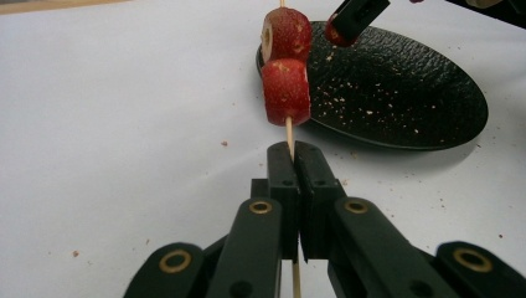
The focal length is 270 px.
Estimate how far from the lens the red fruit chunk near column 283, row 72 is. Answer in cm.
10.2 cm
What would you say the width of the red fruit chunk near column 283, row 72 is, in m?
0.017 m
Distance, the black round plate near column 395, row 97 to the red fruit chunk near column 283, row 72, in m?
0.185 m
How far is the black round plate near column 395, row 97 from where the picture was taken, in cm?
24.7 cm
